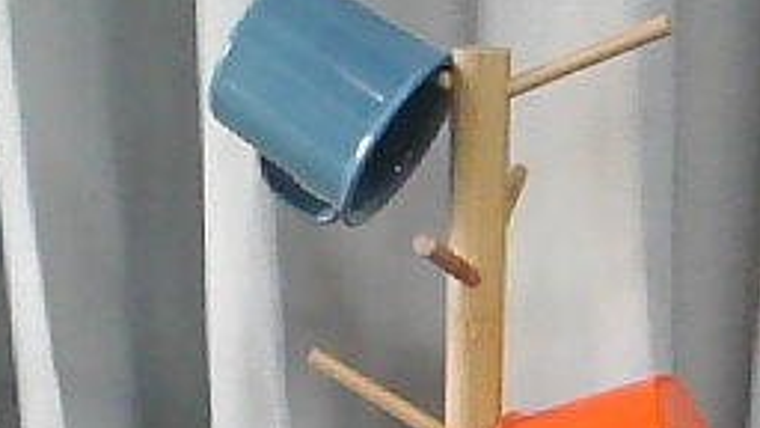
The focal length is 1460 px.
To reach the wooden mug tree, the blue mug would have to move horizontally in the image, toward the right.
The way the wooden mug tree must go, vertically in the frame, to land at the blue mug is up.
